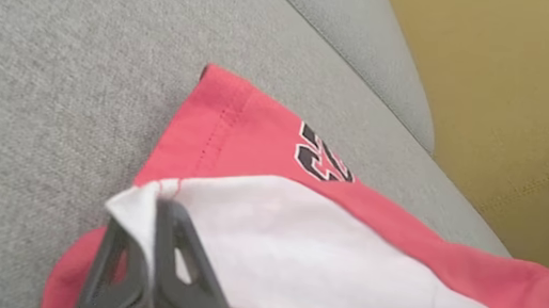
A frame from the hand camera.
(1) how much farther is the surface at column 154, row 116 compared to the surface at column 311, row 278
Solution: Just about 1.3 inches.
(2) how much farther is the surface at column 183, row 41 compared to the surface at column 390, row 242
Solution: Just about 1.4 inches.
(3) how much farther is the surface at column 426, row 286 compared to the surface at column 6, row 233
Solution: Just about 2.3 inches.
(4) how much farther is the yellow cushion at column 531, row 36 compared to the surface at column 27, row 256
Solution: Just about 31.9 inches.
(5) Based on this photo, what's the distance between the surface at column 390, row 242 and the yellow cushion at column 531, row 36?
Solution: About 33.5 inches, straight-line.
